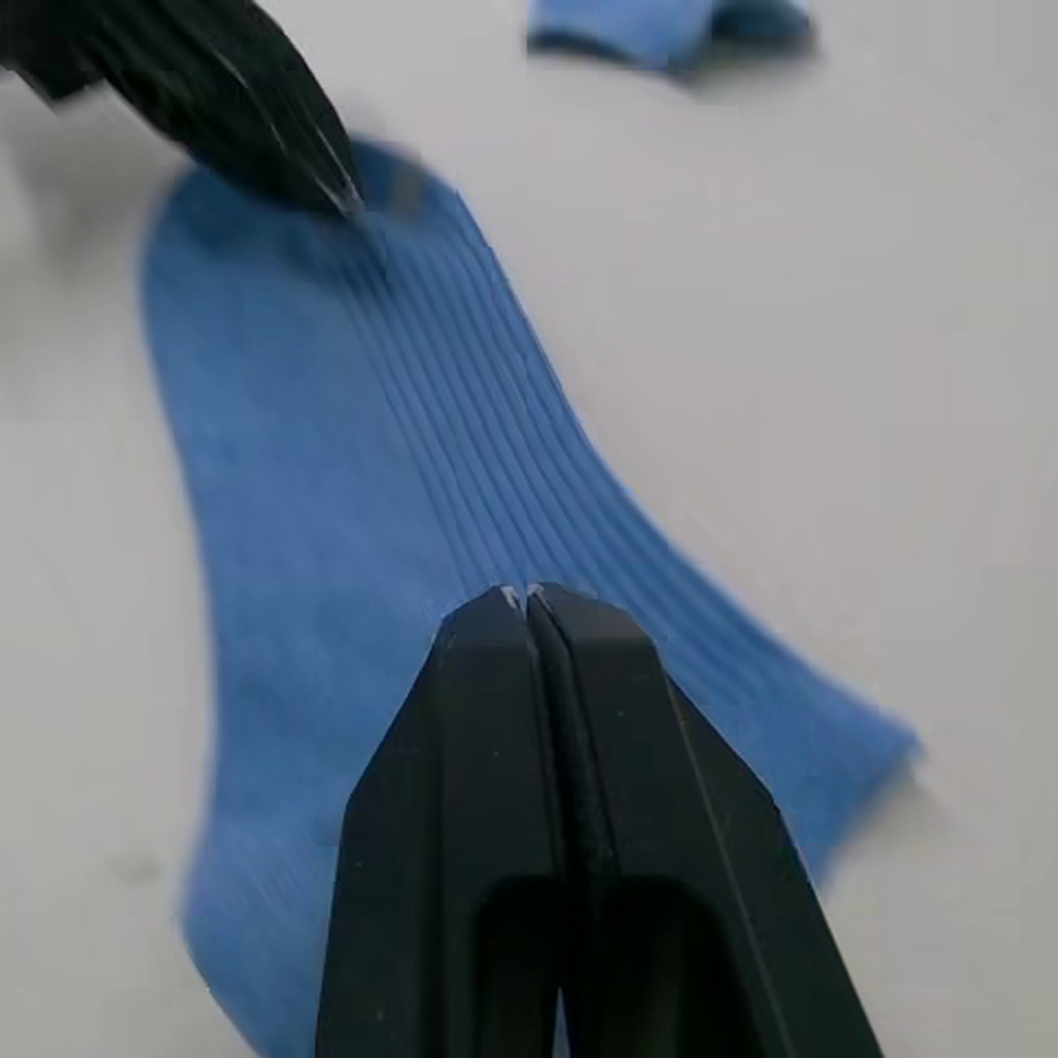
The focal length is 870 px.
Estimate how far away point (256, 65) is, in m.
0.173
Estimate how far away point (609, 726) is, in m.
0.067
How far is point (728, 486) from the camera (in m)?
0.164
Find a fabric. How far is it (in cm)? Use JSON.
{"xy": [660, 34], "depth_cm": 27.8}
